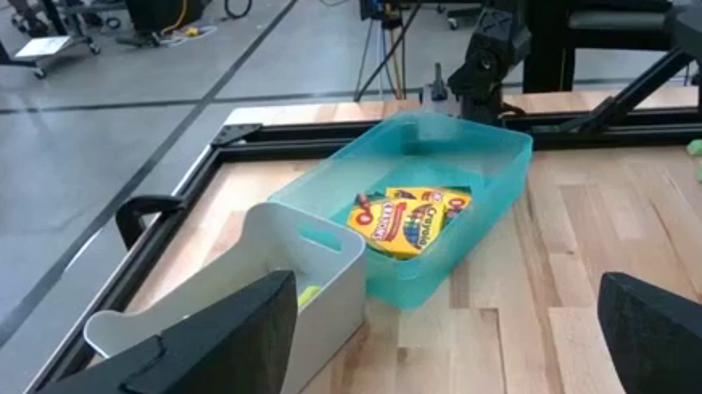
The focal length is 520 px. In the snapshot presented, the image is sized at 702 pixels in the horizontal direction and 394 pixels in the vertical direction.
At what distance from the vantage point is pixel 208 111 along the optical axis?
293.0 centimetres

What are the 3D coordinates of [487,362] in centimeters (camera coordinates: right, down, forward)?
(11.2, 13.7, 41.9)

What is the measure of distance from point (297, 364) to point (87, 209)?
2.149m

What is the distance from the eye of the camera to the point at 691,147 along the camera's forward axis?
2.051 ft

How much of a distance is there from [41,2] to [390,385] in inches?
177.75

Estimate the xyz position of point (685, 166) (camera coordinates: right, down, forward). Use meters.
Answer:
(0.414, -0.038, 0.607)

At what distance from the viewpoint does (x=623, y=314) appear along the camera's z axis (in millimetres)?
92

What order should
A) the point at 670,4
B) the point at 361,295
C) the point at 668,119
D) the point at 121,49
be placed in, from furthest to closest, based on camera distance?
1. the point at 121,49
2. the point at 670,4
3. the point at 668,119
4. the point at 361,295

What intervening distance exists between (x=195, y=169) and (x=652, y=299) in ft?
2.253

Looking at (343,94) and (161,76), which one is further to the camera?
(161,76)

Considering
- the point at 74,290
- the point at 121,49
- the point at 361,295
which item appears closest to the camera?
the point at 361,295

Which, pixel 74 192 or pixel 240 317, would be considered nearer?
pixel 240 317

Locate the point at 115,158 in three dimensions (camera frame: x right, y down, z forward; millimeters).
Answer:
(-1126, -185, 2619)

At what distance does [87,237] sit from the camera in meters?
2.111

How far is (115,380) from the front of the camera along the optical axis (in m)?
0.065

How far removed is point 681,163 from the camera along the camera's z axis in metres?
0.614

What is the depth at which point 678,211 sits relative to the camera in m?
0.540

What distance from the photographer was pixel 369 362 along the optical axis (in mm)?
438

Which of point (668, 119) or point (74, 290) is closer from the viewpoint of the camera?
point (668, 119)

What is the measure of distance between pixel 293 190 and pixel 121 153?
2338mm

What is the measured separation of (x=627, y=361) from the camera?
0.091 meters

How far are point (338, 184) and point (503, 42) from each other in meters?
0.252

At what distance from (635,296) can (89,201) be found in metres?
2.519
